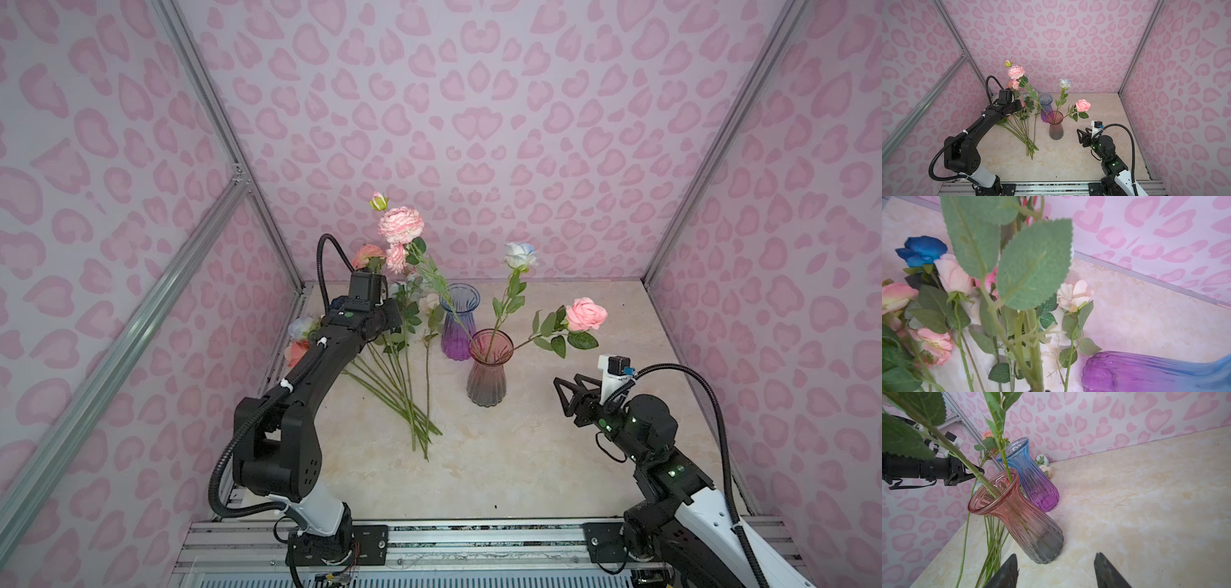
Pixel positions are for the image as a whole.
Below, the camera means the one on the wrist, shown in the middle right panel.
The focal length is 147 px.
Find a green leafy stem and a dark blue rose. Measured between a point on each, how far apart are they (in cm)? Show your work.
Green leafy stem: at (1034, 377), depth ≈ 8.0 cm
Dark blue rose: at (922, 250), depth ≈ 22.9 cm
Difference in the image plane ≈ 22.0 cm
Depth difference = 22.9 - 8.0 = 14.9 cm
Straight-line distance = sqrt(difference in the image plane^2 + depth difference^2) = sqrt(22.0^2 + 14.9^2) = 26.6 cm
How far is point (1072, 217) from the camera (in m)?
0.322
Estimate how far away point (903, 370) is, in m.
0.197
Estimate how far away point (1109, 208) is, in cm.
29.7
